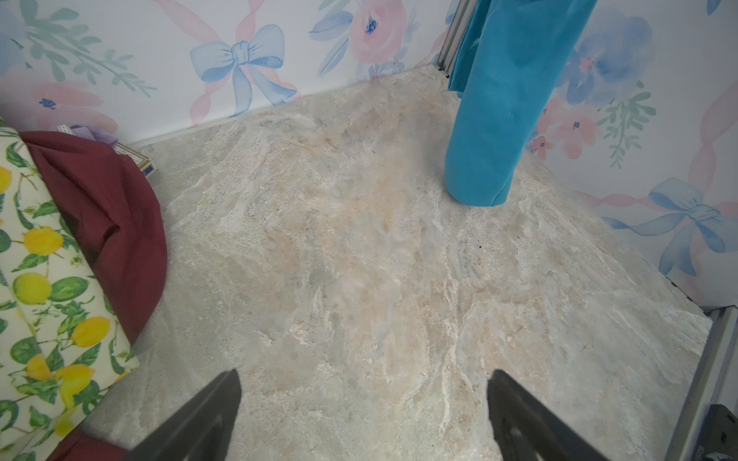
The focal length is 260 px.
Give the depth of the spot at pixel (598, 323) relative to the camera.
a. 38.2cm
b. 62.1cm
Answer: a
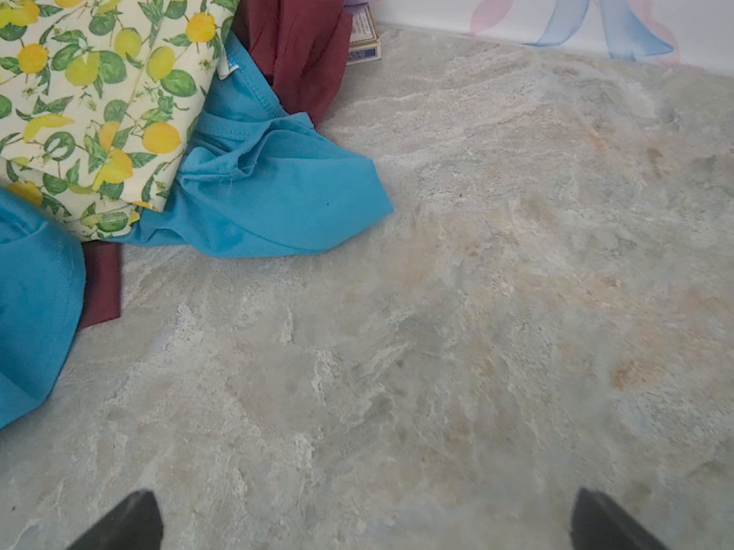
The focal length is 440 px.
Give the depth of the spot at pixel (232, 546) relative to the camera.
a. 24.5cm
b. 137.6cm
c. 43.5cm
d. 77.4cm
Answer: a
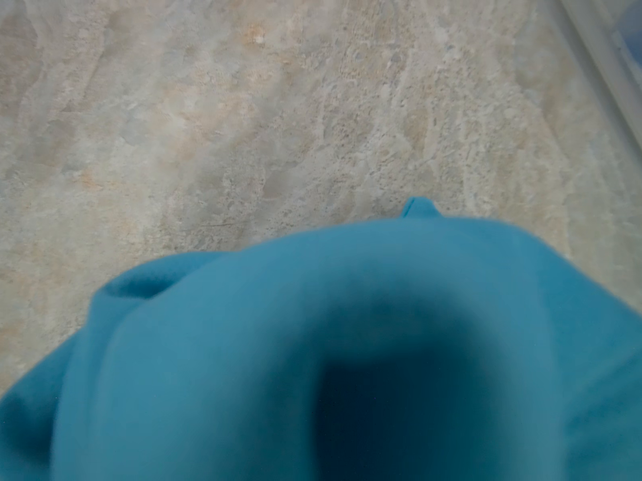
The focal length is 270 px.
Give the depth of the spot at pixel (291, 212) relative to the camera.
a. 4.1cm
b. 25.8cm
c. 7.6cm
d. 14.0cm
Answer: d
